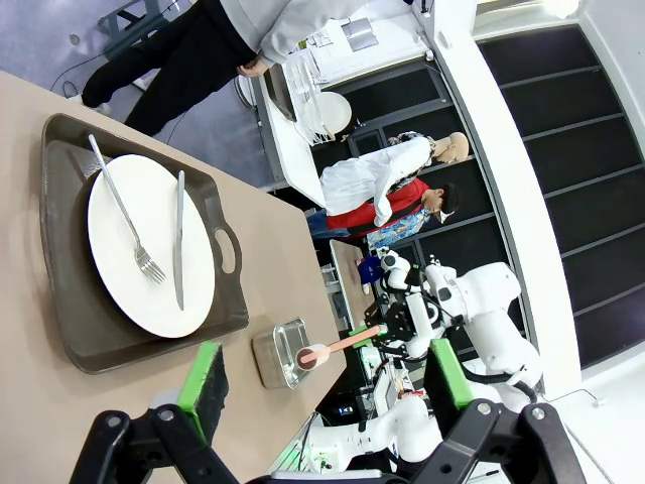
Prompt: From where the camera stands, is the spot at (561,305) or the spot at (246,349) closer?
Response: the spot at (246,349)

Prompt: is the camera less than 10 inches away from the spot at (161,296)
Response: no

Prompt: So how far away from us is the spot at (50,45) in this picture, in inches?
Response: 47.4 inches

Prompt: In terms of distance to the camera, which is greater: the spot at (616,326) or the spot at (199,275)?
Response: the spot at (616,326)

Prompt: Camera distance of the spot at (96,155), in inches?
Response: 14.5 inches

